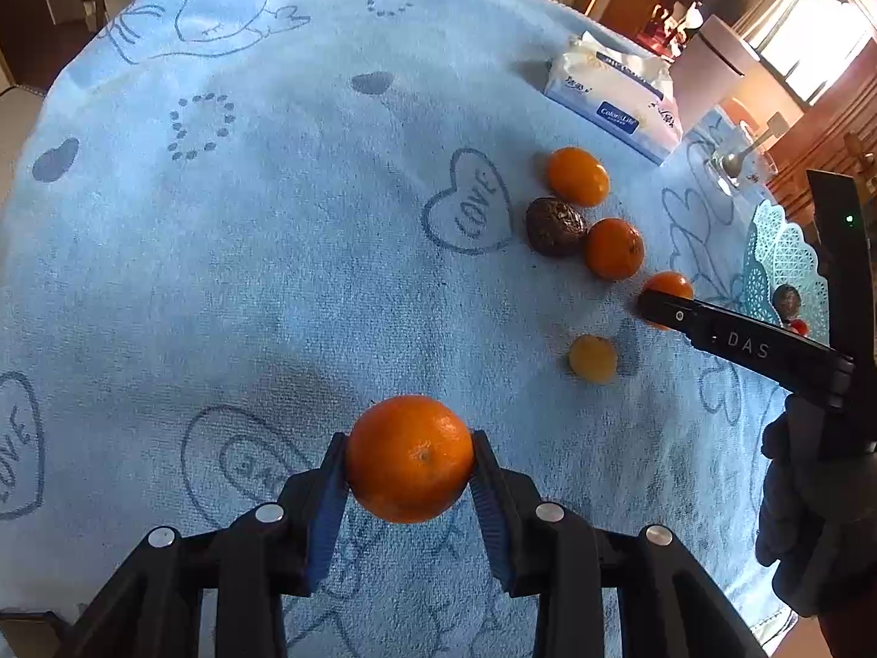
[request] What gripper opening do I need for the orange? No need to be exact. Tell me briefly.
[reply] Somewhere near 4cm.
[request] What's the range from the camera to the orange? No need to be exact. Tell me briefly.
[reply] It's about 10cm away.
